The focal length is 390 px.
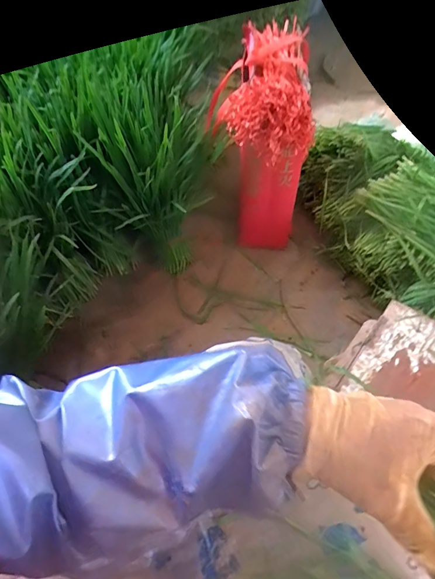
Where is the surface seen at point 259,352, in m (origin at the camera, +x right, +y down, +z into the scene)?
(0.026, 0.040, 0.241)

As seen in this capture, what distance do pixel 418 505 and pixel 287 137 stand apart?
1.945 feet

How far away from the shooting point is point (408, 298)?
79.2 cm

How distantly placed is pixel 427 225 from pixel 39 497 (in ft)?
2.630

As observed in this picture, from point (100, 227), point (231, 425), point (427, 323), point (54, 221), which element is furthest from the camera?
point (100, 227)

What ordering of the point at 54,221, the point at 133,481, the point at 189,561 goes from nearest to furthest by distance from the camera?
the point at 133,481, the point at 189,561, the point at 54,221

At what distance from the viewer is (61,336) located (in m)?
0.875

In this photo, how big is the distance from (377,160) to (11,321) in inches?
34.35

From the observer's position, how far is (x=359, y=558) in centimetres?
39.2

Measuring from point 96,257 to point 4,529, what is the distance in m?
0.728

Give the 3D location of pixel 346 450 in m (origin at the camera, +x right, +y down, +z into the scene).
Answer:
(0.072, 0.089, 0.214)

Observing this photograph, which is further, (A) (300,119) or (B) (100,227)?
(B) (100,227)

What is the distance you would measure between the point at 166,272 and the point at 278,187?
1.155ft

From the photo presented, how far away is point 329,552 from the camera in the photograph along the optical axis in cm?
39.8

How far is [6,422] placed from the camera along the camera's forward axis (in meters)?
0.216

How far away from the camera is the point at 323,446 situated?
0.705 feet

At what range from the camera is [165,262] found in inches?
38.11

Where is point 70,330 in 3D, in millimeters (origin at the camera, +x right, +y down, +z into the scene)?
(-339, 94, 890)

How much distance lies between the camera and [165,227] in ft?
2.816

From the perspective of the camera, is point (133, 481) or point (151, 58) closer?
point (133, 481)

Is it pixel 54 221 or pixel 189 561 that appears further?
pixel 54 221

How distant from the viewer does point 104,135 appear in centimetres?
63.5

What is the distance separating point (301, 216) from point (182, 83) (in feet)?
1.645
